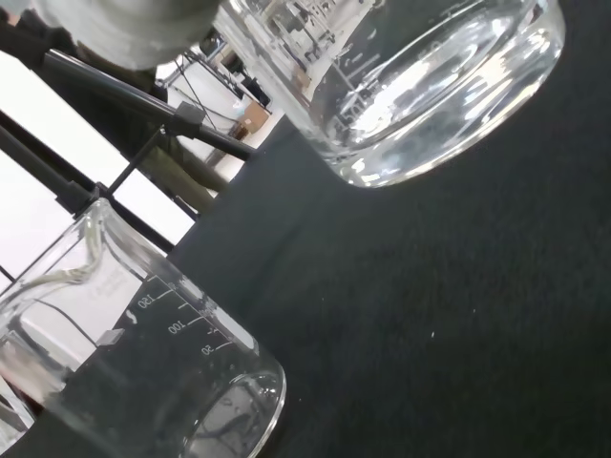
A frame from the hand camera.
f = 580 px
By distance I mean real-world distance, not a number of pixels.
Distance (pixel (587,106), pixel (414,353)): 120 mm
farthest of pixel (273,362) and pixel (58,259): pixel (273,362)
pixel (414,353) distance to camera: 187 mm
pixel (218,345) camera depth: 210 mm
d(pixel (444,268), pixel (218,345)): 86 mm
